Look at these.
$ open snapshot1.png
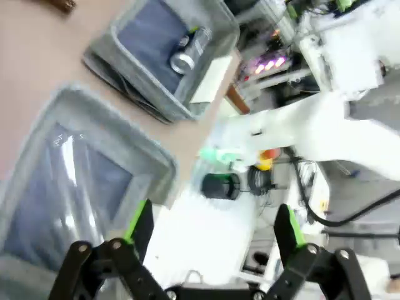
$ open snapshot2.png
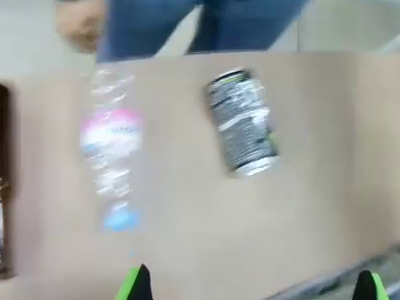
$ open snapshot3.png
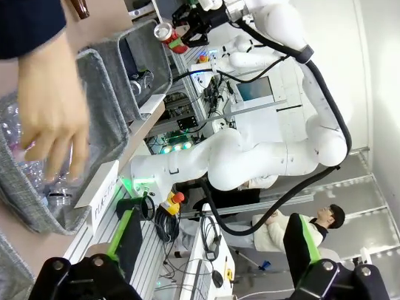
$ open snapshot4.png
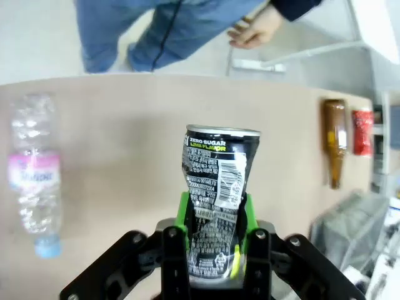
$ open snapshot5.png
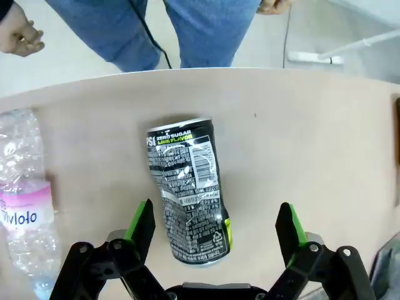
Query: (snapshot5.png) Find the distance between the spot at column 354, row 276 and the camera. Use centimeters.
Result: 6.6
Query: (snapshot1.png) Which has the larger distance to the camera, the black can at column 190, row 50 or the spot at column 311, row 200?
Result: spot at column 311, row 200
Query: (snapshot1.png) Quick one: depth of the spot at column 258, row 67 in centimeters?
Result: 176.1
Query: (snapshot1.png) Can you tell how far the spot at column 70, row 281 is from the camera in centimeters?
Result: 6.7
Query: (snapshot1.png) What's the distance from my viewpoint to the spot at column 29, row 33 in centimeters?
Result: 25.7
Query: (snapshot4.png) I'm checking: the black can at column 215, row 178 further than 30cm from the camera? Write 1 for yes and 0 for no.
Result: 0
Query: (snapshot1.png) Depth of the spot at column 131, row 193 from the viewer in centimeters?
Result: 37.8
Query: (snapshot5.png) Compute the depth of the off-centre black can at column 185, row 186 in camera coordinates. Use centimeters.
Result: 15.6
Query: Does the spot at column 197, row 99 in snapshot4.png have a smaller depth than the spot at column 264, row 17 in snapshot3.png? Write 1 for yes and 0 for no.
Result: 1
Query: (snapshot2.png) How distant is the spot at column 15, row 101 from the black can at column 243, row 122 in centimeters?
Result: 25.6
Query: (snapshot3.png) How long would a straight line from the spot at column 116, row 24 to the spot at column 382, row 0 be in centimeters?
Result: 306.0
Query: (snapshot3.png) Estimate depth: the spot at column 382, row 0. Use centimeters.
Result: 220.4
